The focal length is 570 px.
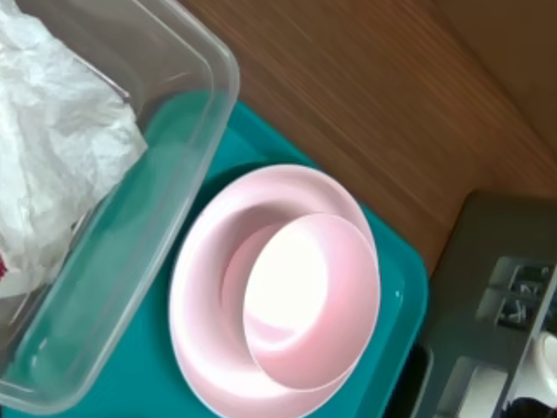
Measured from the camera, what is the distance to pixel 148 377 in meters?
0.361

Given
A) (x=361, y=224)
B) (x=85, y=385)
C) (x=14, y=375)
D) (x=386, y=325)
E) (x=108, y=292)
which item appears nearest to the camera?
(x=85, y=385)

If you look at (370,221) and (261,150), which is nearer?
(261,150)

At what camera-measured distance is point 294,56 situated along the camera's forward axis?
428 millimetres

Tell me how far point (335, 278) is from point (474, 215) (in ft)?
0.579

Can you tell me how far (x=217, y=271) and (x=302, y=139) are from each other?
0.126 m

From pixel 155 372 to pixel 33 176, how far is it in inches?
6.15

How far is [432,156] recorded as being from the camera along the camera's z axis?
1.759 feet

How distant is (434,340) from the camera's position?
50.1 cm

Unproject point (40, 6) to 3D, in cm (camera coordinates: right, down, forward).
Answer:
(-12.8, -10.9, 29.4)

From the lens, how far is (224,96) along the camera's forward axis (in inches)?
10.65

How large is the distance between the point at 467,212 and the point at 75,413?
0.392 m

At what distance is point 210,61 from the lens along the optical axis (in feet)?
0.893

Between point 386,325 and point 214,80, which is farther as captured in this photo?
point 386,325

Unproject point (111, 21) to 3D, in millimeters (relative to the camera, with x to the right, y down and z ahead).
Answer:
(-87, -97, 287)

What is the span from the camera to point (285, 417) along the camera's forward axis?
0.414 meters

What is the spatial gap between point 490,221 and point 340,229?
189 mm

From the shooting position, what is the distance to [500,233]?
1.693ft

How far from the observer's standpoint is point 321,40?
444 millimetres

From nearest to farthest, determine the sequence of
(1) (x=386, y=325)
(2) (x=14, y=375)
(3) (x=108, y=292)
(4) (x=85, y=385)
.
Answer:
(4) (x=85, y=385)
(3) (x=108, y=292)
(2) (x=14, y=375)
(1) (x=386, y=325)

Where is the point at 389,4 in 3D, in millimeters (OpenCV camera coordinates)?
(93, -173, 489)

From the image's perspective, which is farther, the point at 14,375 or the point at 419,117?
the point at 419,117

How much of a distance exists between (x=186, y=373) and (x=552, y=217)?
0.333 m
